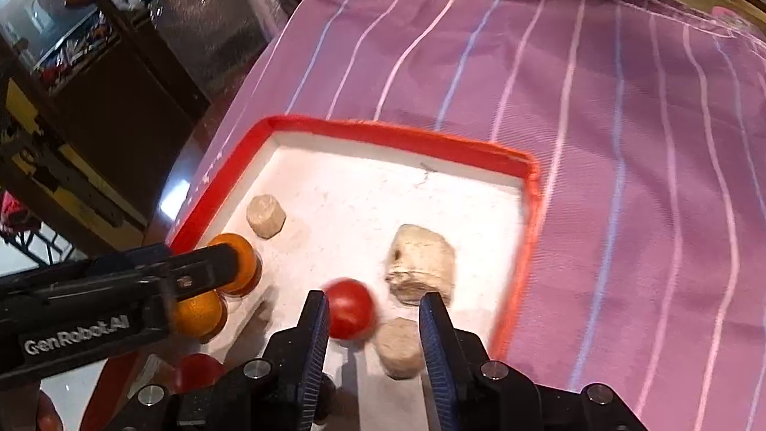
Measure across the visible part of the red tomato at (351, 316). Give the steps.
True span ≈ 2.8 cm
Opposite edges: (346, 278), (354, 338)
Span in the image = √((354 - 346)² + (338 - 278)²) = 61 px
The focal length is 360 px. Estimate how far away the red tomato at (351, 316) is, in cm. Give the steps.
Depth = focal length × true span / span in the image = 360 × 2.8 / 61 = 16.5 cm
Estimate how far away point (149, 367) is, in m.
0.17
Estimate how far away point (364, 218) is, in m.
0.22
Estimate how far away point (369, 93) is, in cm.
25.8
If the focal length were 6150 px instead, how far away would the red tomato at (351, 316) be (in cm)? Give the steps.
Depth = focal length × true span / span in the image = 6150 × 2.8 / 61 = 282.3 cm
